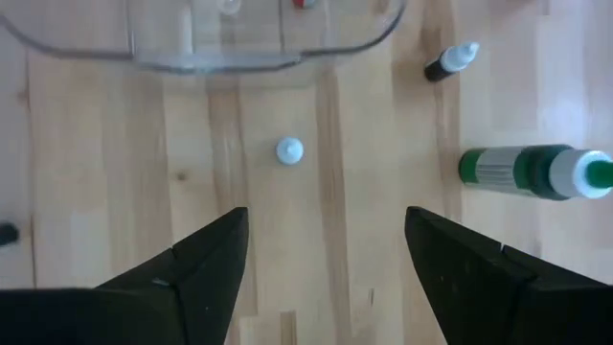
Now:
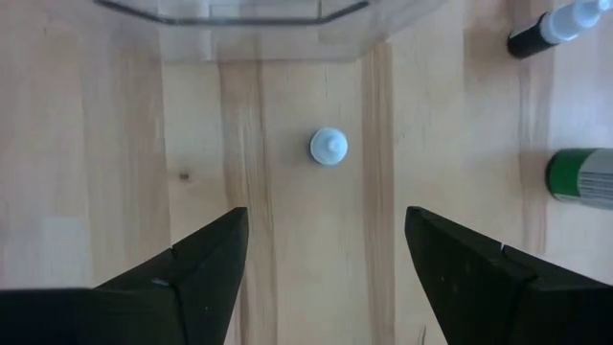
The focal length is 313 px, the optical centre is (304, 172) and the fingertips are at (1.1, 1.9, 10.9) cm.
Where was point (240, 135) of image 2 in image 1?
[225, 145]
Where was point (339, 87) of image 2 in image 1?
[298, 107]
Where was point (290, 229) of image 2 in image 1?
[265, 216]
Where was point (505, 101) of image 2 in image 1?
[425, 114]
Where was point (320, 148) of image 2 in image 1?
[283, 152]
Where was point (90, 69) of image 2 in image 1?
[107, 100]
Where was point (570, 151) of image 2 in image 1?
[475, 150]
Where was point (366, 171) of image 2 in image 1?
[320, 168]
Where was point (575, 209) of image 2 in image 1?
[484, 194]
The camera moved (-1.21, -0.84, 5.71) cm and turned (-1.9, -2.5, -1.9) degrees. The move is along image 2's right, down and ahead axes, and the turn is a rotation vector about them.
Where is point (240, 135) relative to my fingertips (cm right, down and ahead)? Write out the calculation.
Same point in image 1: (225, 145)
Lens distortion: small
With the camera's turn undone = (225, 145) rotated by (1.9, 2.5, 1.9) degrees = (240, 132)
Parallax in y = 132 - 135 = -3 px, too small to triangulate
Depth by eye ≈ 17.7 cm
Right of the camera = (x - centre x) · depth / focal length = (240 - 304) · 17.7 / 313 = -3.6 cm
Down from the camera = (y - centre y) · depth / focal length = (135 - 172) · 17.7 / 313 = -2.1 cm
Offset = (right, down, depth) - fingertips = (-3.6, -2.1, 17.7) - (1.1, 1.9, 10.9) = (-4.7, -4.0, 6.8) cm
If I closed now, would that point be between the fingertips? no
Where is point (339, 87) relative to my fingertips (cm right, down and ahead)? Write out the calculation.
Same point in image 1: (298, 107)
Lens distortion: small
With the camera's turn undone = (298, 107) rotated by (1.9, 2.5, 1.9) degrees = (314, 96)
Parallax in x = 314 - 339 = -25 px
Pixels from centre = 314 - 304 = 10 px
Depth = (focal length · move right - pixels from centre · move ahead) / parallax = (313 · (-1.21) - 10 · 5.71) / (-25) = (-378.73 - 57.1) / (-25) = -435.83 / (-25) = 17.4 cm
Right of the camera = (x - centre x) · depth / focal length = (339 - 304) · 17.4 / 313 = 1.9 cm
Down from the camera = (y - centre y) · depth / focal length = (87 - 172) · 17.4 / 313 = -4.7 cm
Offset = (right, down, depth) - fingertips = (1.9, -4.7, 17.4) - (1.1, 1.9, 10.9) = (0.8, -6.6, 6.5) cm
If I closed now, would that point be between the fingertips? no
